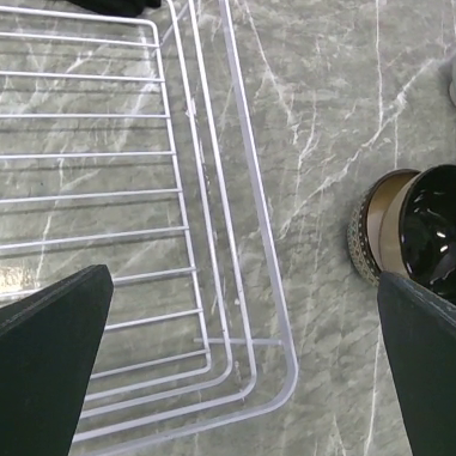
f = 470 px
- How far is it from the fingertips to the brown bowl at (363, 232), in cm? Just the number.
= 23.8
